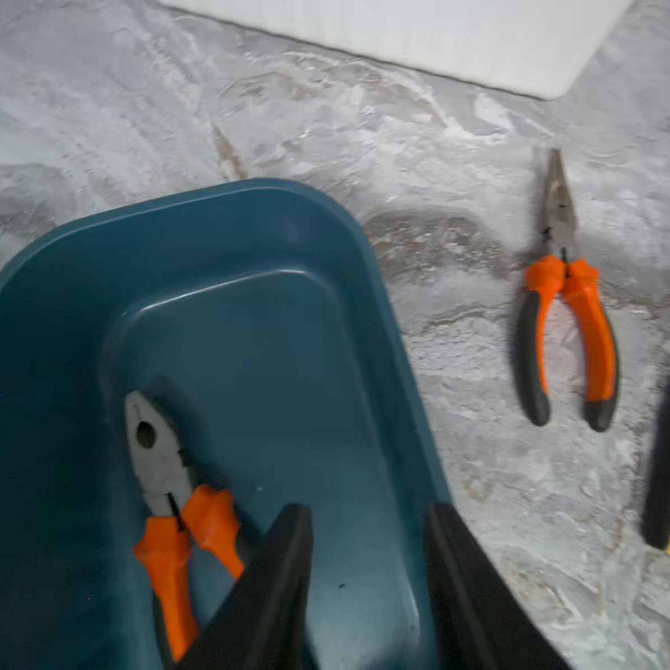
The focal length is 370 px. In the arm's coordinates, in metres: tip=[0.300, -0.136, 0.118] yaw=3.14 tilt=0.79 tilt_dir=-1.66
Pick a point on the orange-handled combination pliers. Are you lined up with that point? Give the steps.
Orange-handled combination pliers: pixel (206, 520)
Going straight down, the gripper lands at: (352, 488)
Error right in the image: about -0.069 m
Error up in the image: about -0.012 m
Image right, in the arm's axes = (cos(yaw), sin(yaw)) = (cos(3.14), sin(3.14)) = (-1.000, 0.002)
Image up, in the arm's axes = (-sin(yaw), cos(yaw)) = (-0.002, -1.000)
Move = error right * image right + error up * image up = -0.069 * (-1.000, 0.002) + (-0.012) * (-0.002, -1.000) = (0.069, 0.012) m
Target = tip + move = (0.300, -0.136) + (0.069, 0.012) = (0.369, -0.124) m
Length of the move = sqrt(0.069^2 + 0.012^2) = 0.070 m
Lined up (within 0.02 m)? 0.070 >= 0.02, so no
